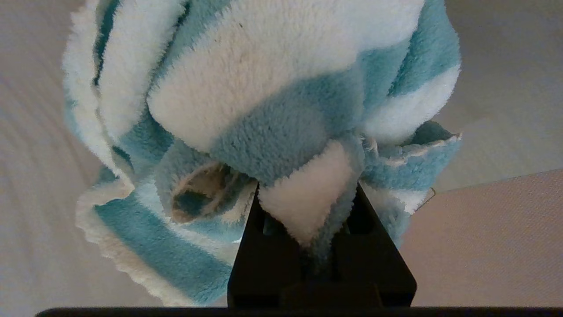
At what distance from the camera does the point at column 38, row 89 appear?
22.5 cm

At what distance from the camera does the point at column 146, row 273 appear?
19.0 cm

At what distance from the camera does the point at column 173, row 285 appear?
18.6 cm

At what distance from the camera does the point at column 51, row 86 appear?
22.7 cm

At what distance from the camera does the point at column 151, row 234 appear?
19.1 cm

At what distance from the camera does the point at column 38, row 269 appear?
19.5 cm

